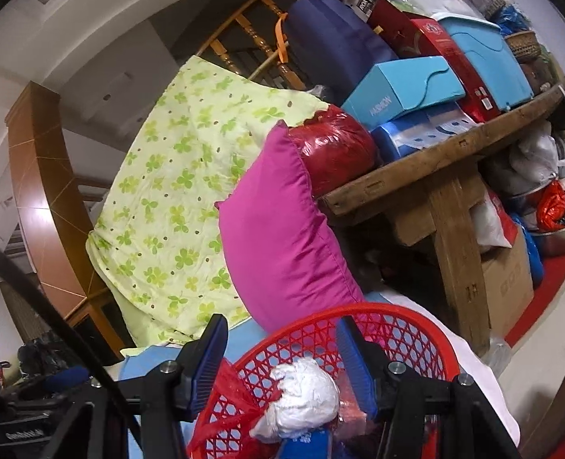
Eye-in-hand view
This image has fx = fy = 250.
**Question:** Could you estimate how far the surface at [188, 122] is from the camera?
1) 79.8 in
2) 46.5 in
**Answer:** 2) 46.5 in

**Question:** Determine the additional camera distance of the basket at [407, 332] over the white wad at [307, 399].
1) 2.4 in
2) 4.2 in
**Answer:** 1) 2.4 in

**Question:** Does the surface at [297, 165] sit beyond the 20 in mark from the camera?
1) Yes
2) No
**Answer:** 2) No

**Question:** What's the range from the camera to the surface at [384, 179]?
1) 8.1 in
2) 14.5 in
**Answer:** 2) 14.5 in

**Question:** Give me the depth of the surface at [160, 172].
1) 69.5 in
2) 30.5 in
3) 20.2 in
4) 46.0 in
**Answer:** 4) 46.0 in

